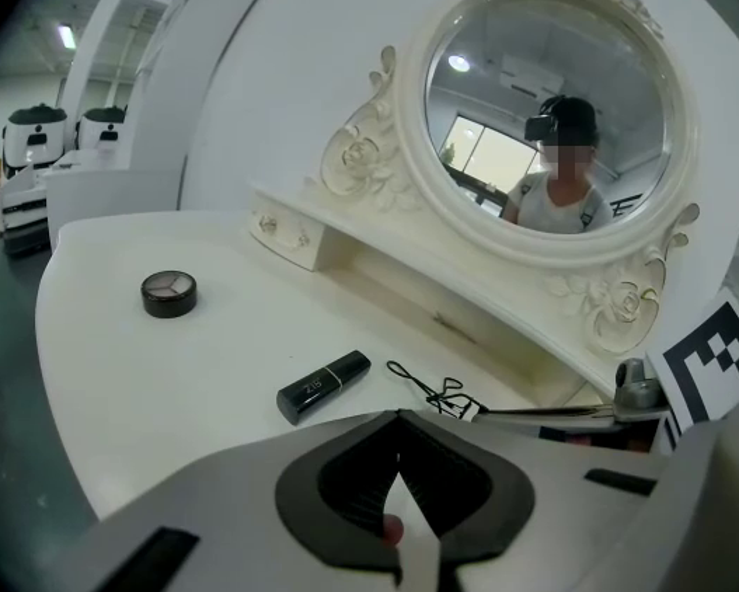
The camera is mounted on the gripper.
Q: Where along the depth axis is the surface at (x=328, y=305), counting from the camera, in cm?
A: 25.3 centimetres.
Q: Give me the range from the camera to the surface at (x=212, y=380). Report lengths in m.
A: 0.121 metres.
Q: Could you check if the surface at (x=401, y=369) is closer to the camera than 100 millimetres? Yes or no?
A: No.
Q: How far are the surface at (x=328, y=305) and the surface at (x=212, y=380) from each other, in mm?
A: 151 millimetres.
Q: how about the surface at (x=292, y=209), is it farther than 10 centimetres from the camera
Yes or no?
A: Yes.
